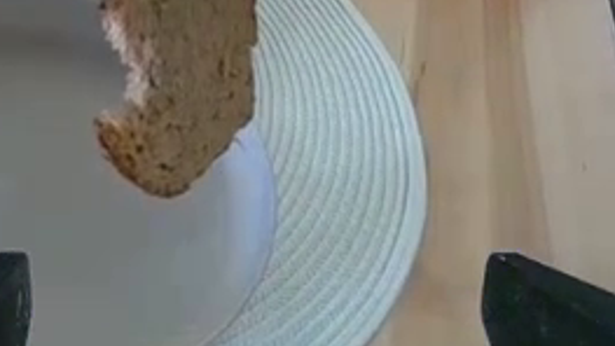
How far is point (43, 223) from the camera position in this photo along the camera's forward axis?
25.8cm

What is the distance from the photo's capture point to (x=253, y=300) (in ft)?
0.91

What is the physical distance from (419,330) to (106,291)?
0.402 feet

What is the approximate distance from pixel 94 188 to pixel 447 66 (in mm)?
224

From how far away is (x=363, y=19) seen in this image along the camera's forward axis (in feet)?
1.38

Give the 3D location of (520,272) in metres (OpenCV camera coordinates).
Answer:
(0.027, 0.013, 0.104)

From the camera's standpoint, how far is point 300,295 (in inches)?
11.25

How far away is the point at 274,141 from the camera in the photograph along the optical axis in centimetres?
33.2

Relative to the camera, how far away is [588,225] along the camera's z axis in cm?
38.2

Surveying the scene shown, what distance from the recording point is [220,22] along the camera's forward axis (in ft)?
0.76

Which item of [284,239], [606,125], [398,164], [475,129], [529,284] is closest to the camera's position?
[529,284]

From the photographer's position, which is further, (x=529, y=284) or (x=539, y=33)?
(x=539, y=33)

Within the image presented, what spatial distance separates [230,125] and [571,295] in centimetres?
16.7

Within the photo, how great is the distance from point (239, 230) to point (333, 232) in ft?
0.16

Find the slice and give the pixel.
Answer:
[183, 52]

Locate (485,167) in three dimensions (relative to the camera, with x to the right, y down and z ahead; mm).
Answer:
(83, -3, 382)

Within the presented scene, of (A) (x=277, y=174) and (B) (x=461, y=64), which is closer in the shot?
(A) (x=277, y=174)

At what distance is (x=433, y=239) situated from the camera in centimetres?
33.6
